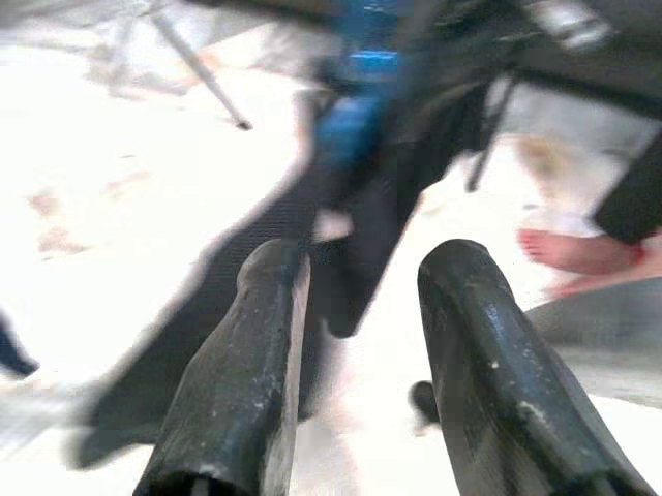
1. How much distance separates the camera from the spot at pixel 236,106 (cm)? Tell me briefly.
Around 116.1 centimeters.
2. How much distance separates the camera from the spot at pixel 176,107 (cm)? Tell me briefly.
Around 113.9 centimeters.
3. How much distance separates the camera from the spot at pixel 535,228 (cm)? Tell me briefly.
Around 100.2 centimeters.
4. How much distance separates the camera from the spot at pixel 559,235 (cm)? Tell me briefly.
Around 96.3 centimeters.
